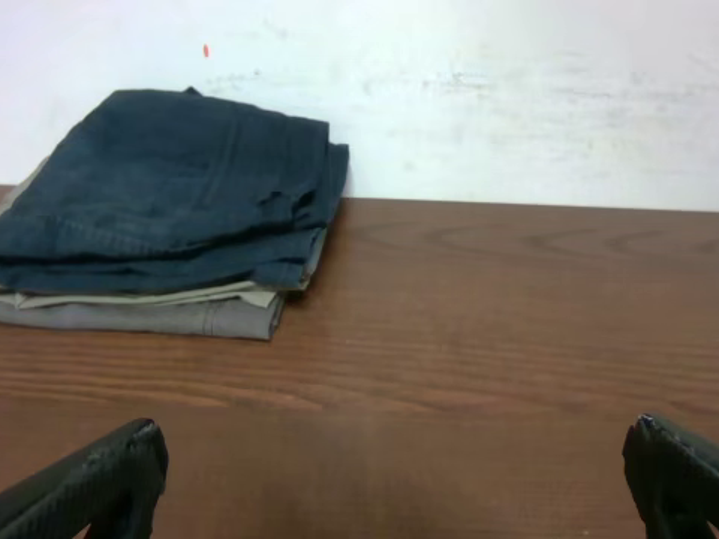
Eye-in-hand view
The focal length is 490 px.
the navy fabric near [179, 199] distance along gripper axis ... 12.5 in
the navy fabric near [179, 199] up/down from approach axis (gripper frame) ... 2.1 in down
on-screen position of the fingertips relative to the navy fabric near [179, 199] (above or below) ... Below
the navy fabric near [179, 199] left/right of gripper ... Left
